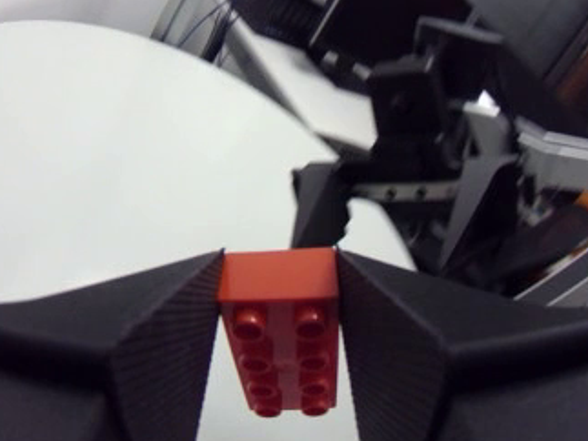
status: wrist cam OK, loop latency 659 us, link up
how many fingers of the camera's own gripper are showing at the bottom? Two fingers are showing.
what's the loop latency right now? 659 us
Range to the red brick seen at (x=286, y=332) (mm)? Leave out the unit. 110
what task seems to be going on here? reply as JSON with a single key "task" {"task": "holding a red toy brick above a white surface"}
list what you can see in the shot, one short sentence A red studded toy brick, dark gripper fingers, a white rounded surface and some blurry black machinery behind.
